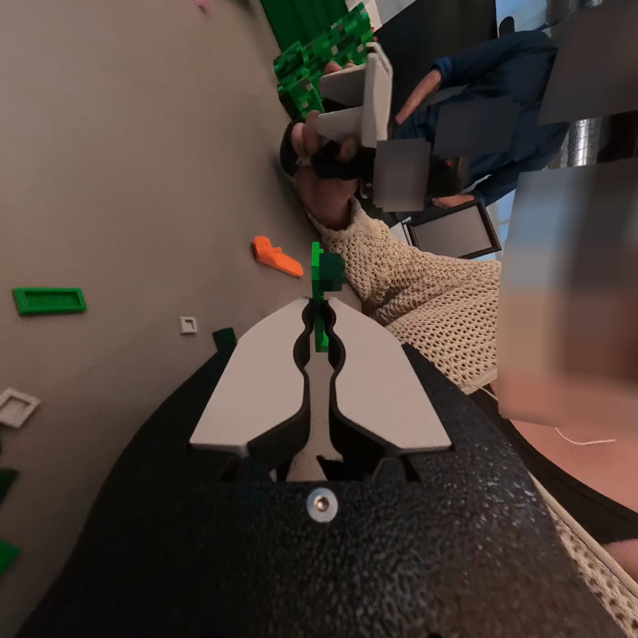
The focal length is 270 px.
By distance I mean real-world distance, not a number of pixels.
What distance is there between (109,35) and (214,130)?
0.238ft

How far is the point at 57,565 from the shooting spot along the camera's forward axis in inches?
2.80

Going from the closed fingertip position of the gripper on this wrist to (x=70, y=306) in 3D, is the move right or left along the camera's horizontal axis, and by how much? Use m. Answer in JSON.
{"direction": "left", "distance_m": 0.083}

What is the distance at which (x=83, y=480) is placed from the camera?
0.265ft

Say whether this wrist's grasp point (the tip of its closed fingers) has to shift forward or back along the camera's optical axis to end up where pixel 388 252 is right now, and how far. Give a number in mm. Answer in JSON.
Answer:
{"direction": "forward", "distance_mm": 268}

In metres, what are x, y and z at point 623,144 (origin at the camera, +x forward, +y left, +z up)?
(2.920, -3.326, 1.901)

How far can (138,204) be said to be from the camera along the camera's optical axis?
12.7cm

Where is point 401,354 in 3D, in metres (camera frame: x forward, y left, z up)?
(0.091, -0.028, -0.012)

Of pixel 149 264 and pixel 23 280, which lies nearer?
pixel 23 280

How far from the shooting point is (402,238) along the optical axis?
136.0 cm

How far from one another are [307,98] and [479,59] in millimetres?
1303

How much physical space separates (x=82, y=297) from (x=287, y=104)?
1.437 feet

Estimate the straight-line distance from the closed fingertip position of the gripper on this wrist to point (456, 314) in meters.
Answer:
0.274

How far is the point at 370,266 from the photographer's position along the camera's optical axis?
0.406m

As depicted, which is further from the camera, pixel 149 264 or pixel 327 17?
pixel 327 17

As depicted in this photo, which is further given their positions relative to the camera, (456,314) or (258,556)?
(456,314)

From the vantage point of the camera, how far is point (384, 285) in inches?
16.90

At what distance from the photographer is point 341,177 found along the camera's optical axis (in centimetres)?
24.4

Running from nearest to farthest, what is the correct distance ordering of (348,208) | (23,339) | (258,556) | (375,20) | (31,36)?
1. (258,556)
2. (23,339)
3. (31,36)
4. (348,208)
5. (375,20)

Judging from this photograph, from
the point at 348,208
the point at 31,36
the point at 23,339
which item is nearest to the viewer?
the point at 23,339

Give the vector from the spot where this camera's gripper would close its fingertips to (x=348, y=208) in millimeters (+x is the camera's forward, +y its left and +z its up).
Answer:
(197, -37, 131)

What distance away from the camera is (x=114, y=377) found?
96 mm

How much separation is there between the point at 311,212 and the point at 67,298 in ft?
0.919

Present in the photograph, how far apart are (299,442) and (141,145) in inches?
6.51

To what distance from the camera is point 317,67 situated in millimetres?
391

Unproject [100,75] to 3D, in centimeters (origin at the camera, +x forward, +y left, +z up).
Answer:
(12.9, 10.6, 11.7)

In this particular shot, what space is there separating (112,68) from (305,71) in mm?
338
